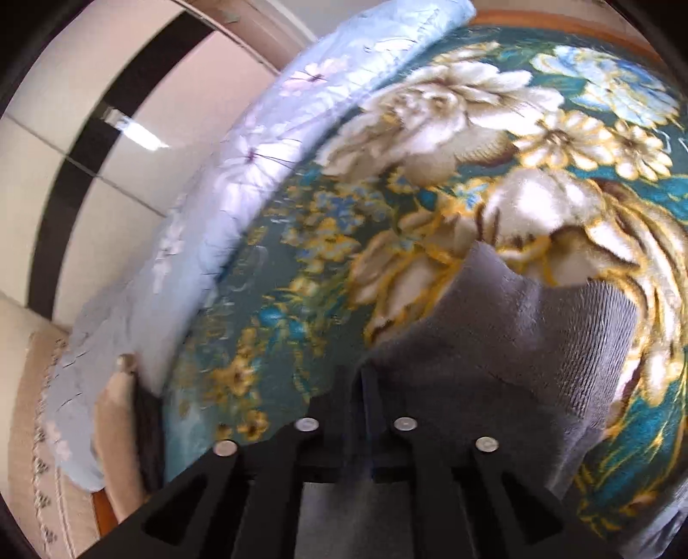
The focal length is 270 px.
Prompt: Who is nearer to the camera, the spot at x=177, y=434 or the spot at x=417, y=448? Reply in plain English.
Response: The spot at x=417, y=448 is closer to the camera.

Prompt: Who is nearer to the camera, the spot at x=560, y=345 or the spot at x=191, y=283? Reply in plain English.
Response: The spot at x=560, y=345 is closer to the camera.

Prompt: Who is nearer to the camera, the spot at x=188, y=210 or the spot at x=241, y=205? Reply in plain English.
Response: The spot at x=241, y=205 is closer to the camera.

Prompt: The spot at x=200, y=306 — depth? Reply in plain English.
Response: Around 13.8in.

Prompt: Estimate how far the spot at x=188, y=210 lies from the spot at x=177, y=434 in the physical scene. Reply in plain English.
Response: Close to 15.0in.

